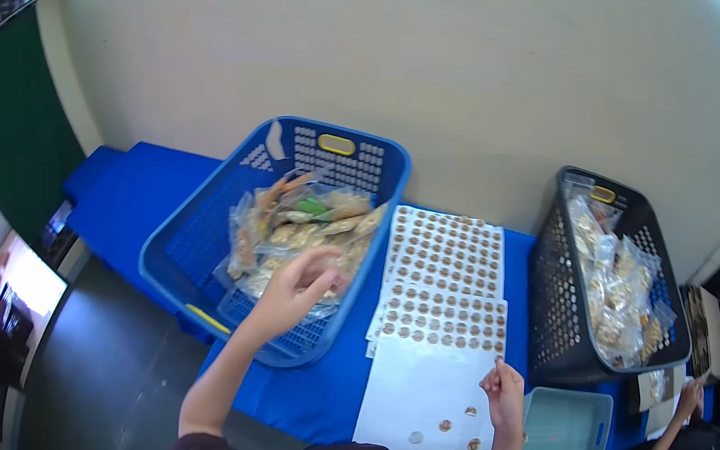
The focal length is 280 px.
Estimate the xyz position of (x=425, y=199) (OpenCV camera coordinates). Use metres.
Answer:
(0.221, -0.085, 0.931)

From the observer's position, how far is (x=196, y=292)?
0.623 meters

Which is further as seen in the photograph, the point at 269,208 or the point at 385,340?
the point at 269,208

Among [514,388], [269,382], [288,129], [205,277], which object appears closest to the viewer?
[514,388]

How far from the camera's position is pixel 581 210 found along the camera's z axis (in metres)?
0.587

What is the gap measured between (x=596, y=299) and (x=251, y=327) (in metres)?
0.693

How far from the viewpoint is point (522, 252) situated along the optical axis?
88.8 cm

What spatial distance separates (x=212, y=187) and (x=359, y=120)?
501mm

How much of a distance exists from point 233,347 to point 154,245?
38.2 centimetres

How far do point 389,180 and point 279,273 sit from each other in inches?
18.80

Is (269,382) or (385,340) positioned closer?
(269,382)

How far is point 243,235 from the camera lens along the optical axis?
2.359 feet

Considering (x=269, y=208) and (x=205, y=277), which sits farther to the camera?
(x=269, y=208)

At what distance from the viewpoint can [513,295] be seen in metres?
0.751

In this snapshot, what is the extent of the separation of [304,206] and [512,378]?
66.2 centimetres

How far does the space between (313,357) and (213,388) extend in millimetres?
149

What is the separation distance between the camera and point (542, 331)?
1.835 feet

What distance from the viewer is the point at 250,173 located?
744 mm

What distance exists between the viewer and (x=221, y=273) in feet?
2.279

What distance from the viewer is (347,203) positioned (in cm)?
78.2

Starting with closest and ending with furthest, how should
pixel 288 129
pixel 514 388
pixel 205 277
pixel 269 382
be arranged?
pixel 514 388 → pixel 269 382 → pixel 205 277 → pixel 288 129

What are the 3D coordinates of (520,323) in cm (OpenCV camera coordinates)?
(46.2, 28.8, 68.8)

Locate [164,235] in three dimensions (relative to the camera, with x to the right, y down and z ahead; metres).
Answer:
(-0.430, 0.028, 0.518)
